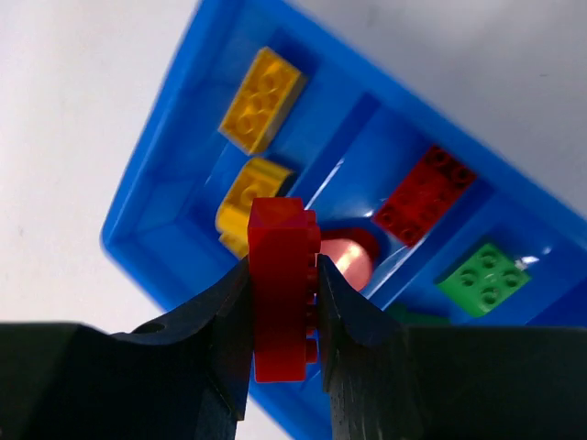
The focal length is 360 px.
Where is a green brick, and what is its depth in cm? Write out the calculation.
Pixel: (483, 275)
Endpoints: (455, 303), (510, 257)
Size in pixels = √((510 - 455)² + (303 - 257)²) = 72 px
True size ≈ 4.4 cm
Depth = focal length · true size / size in pixels = 360 · 4.4 / 72 = 22.0 cm
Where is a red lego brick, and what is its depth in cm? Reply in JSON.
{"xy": [280, 302], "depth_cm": 12.2}
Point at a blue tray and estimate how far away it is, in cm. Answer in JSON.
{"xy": [147, 220], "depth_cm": 26.5}
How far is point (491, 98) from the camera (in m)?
0.21
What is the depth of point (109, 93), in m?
0.33
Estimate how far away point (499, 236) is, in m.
0.22
